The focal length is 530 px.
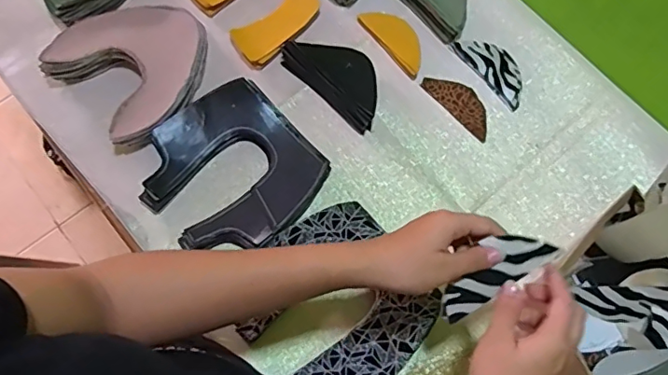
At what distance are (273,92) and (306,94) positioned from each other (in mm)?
43

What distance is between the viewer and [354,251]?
40.7cm

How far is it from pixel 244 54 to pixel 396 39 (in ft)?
0.650

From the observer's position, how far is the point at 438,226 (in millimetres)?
408

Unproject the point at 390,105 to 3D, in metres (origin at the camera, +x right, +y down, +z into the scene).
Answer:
(0.071, -0.103, 0.669)

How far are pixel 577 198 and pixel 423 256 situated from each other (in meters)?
0.338

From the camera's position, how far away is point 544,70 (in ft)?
2.298

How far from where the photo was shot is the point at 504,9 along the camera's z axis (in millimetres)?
728

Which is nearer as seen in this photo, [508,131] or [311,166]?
[311,166]

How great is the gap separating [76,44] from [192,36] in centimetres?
13.9

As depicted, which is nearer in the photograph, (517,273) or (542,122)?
(517,273)

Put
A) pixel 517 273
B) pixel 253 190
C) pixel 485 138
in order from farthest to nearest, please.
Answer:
pixel 485 138 > pixel 253 190 > pixel 517 273

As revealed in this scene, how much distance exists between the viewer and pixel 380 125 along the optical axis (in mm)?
661

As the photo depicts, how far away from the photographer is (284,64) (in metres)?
0.685

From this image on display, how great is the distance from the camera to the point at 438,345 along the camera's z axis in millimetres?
583

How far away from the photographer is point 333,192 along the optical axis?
0.641m

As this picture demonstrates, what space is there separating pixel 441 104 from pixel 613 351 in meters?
0.344

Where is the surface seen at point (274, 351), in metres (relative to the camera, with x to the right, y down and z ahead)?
(-0.065, 0.179, 0.577)

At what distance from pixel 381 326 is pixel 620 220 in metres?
0.275

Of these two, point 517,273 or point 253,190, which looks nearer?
point 517,273

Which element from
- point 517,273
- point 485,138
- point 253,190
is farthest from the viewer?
point 485,138

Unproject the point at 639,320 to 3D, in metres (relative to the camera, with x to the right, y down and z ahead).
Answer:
(0.329, 0.143, 0.569)

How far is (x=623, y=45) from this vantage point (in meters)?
0.681
